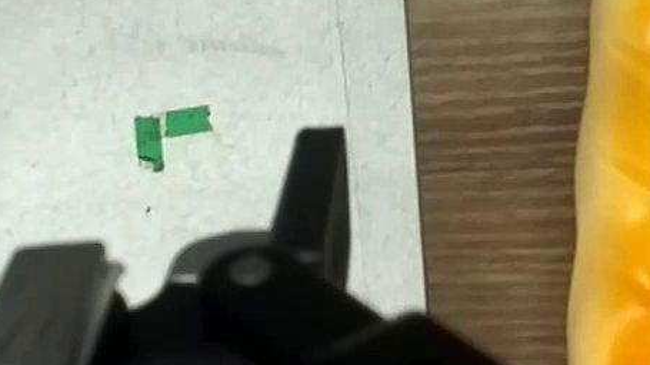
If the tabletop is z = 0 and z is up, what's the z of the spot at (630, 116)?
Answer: Relative to the tabletop, the height of the spot at (630, 116) is 3.1 cm.
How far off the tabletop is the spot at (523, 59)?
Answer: Measured up from the tabletop, the spot at (523, 59) is at 0.0 cm.
